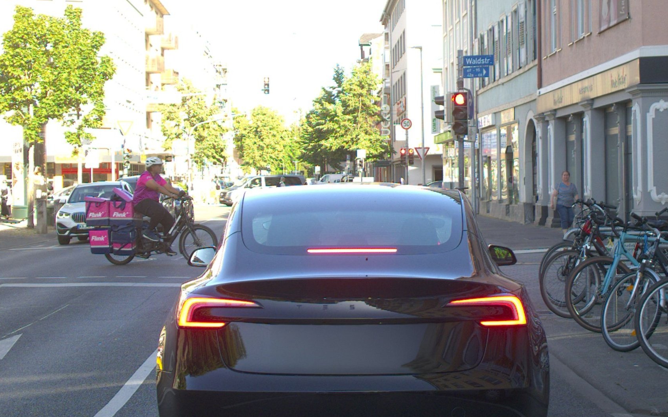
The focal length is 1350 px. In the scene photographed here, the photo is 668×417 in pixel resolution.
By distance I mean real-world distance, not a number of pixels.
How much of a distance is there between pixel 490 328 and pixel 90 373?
5487mm

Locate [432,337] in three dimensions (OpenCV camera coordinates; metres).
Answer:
(0.42, 0.54, 5.71)

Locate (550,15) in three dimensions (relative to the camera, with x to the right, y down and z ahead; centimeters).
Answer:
(632, -558, 3926)

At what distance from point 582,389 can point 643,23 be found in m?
19.7

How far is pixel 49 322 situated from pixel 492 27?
135ft

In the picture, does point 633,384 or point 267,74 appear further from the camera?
point 267,74

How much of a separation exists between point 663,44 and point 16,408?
20610 millimetres

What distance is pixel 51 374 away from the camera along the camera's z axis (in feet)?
34.2

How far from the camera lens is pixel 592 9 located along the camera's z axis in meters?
34.0

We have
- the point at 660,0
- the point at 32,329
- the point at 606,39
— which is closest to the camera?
the point at 32,329

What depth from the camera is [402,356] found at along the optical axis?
5.73m

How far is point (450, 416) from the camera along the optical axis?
18.5 ft

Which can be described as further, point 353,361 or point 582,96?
point 582,96

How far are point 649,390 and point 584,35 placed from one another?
26.4 meters

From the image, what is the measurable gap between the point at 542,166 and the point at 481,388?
37686 mm

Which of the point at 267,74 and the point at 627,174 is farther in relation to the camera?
the point at 267,74

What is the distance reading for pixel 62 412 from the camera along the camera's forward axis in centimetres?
878

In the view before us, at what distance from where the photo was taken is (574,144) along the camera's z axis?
3720 centimetres

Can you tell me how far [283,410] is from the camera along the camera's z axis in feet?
18.7

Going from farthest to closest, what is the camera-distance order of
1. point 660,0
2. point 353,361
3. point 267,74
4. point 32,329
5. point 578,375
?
point 267,74 → point 660,0 → point 32,329 → point 578,375 → point 353,361

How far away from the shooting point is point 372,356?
18.8ft

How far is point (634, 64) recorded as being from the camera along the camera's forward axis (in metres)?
28.7

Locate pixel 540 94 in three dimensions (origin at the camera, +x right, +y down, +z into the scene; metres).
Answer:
(6.39, -3.52, 41.71)
